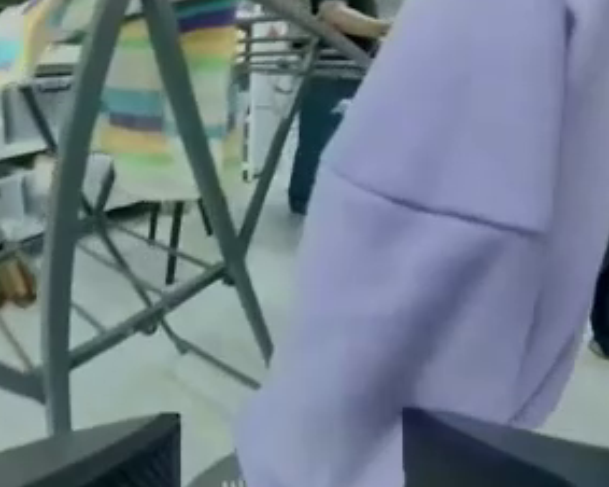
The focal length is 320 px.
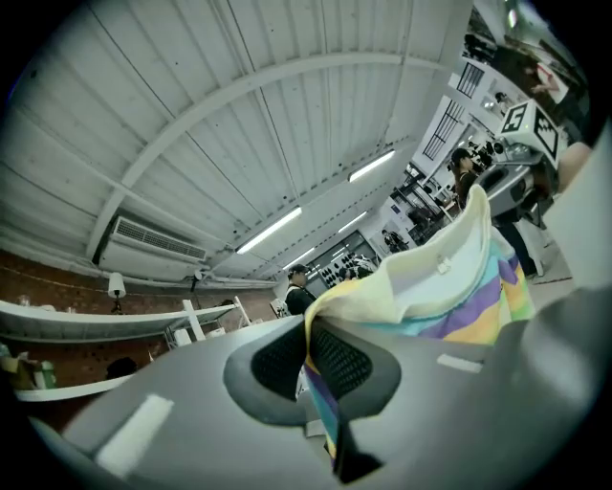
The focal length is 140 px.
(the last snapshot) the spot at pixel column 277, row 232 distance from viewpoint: 10.3 feet
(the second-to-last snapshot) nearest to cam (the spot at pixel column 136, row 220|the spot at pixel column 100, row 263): the spot at pixel column 100, row 263
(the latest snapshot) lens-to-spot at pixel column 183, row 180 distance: 3.7 feet
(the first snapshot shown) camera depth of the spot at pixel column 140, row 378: 2.9 feet
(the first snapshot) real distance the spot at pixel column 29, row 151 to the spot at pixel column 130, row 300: 3.1 feet
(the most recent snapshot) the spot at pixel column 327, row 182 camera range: 8.3 feet
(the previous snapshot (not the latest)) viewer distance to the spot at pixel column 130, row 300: 4.0 feet
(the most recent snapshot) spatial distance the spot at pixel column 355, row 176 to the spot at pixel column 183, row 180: 7.9 feet
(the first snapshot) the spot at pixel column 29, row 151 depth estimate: 4.3 feet
